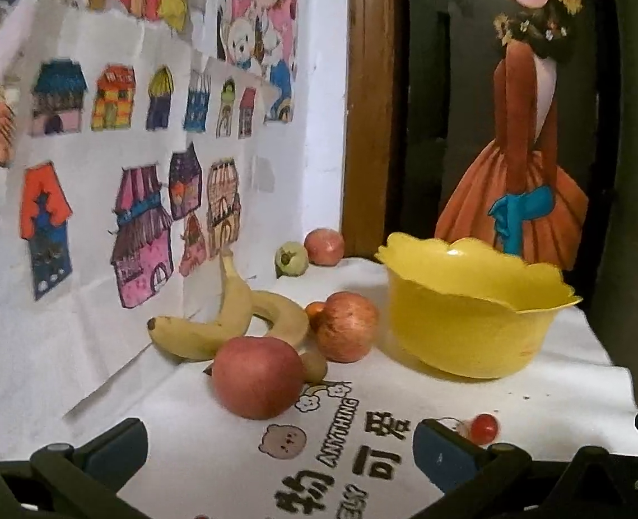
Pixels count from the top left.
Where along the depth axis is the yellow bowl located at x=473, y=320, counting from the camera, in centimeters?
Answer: Somewhere near 32.4 centimeters.
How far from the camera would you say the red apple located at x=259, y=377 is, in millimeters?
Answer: The depth is 289 millimeters.
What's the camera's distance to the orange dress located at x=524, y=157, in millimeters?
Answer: Its depth is about 989 millimeters.
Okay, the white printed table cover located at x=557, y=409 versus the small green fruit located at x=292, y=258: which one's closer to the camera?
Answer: The white printed table cover, I think.
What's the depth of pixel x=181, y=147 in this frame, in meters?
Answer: 0.340 meters, roughly.
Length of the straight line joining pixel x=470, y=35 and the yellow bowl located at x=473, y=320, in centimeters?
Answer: 83.5 centimeters
